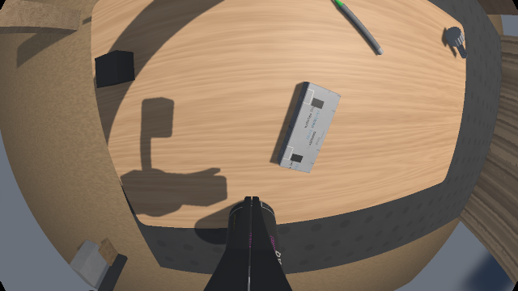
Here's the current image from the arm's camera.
What's the spacing between the jaw tips and the pen at (359,27), in inches?
Answer:
8.5 in, roughly.
Which is more near to the fingers, the box at (307,127) or the cube at (114,68)?
Answer:
The box is closer.
What's the approach distance from the fingertips to pixel (189,219), in inches?
Answer:
Still 3.4 in.
Pixel (189,219): left or right of the hand?
Answer:
Left, no doubt.
Which sits nearest the claw tips: pixel (401,221) or pixel (274,140)?
Answer:
pixel (274,140)
